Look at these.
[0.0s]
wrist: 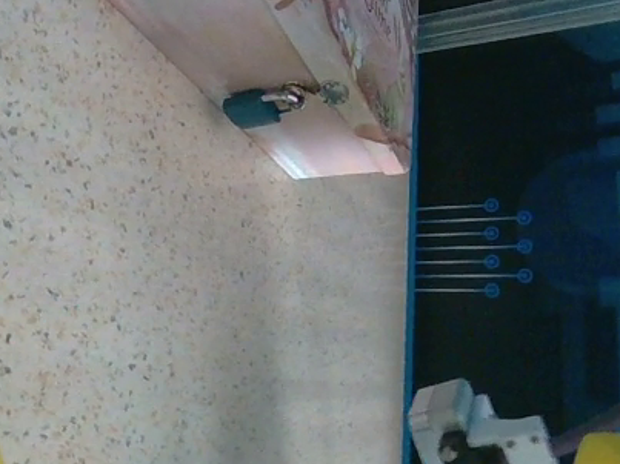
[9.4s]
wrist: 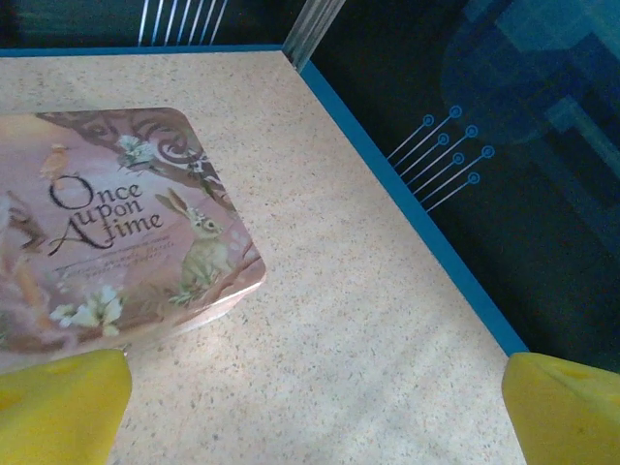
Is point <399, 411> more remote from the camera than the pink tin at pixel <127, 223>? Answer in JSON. {"result": true}
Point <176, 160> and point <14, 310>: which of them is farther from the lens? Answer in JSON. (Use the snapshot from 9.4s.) {"result": "point <176, 160>"}
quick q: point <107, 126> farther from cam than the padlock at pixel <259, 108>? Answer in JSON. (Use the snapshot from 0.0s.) {"result": false}
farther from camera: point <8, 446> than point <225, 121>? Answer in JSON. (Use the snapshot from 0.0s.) {"result": false}
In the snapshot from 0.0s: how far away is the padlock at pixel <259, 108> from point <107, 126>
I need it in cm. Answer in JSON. {"result_cm": 9.1}
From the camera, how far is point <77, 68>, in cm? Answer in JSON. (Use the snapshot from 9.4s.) {"result_cm": 40.8}
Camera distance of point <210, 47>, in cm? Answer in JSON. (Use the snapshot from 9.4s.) {"result_cm": 55.0}
